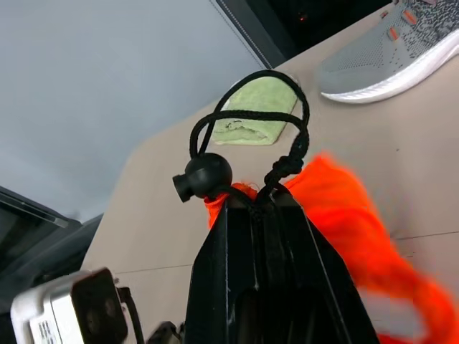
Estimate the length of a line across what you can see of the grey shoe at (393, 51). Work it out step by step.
Actual span ~ 8.8 cm
Edges: (373, 26), (418, 83)
Span in the image = sqrt((418 - 373)**2 + (83 - 26)**2) = 73 px
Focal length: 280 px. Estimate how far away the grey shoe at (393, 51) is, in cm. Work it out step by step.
Depth = focal length * actual span / span in the image = 280 * 8.8 / 73 = 33.8 cm
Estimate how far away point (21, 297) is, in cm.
13.8
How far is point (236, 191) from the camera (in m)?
0.092
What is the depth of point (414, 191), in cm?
27.1
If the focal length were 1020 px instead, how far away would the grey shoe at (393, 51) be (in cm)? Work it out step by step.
Depth = focal length * actual span / span in the image = 1020 * 8.8 / 73 = 123.0 cm
